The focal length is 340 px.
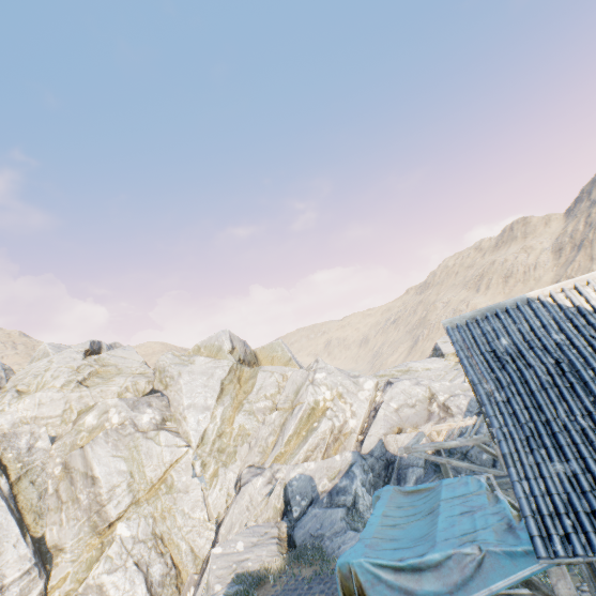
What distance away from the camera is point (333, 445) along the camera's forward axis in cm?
2013

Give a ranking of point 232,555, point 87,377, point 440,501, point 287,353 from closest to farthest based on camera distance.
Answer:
point 440,501
point 232,555
point 87,377
point 287,353

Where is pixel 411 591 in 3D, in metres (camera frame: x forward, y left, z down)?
(5.47, -1.73, 4.50)

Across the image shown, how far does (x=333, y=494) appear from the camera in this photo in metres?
16.1

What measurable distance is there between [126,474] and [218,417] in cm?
642

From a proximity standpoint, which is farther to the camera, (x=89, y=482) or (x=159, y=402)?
(x=159, y=402)

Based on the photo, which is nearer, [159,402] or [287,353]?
[159,402]

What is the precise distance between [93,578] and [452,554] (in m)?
21.9

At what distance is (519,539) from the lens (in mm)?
5161

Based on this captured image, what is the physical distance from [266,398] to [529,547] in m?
22.2

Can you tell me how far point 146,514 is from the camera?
20.5 m

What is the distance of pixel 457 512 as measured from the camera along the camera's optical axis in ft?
21.2

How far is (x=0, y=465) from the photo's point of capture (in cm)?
2199

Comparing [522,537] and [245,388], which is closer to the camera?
[522,537]

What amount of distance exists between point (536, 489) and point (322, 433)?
16369mm

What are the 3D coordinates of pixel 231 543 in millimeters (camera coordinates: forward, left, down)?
(14567, 2801, 10221)

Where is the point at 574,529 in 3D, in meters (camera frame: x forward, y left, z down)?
(4.17, -3.20, 2.69)

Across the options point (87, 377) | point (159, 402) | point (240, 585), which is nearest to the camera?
point (240, 585)

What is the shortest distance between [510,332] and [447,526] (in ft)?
11.6

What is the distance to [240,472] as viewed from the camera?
21533mm

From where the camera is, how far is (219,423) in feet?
79.2

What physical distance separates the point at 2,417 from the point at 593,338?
3193 cm

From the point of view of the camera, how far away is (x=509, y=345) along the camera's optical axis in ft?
20.3
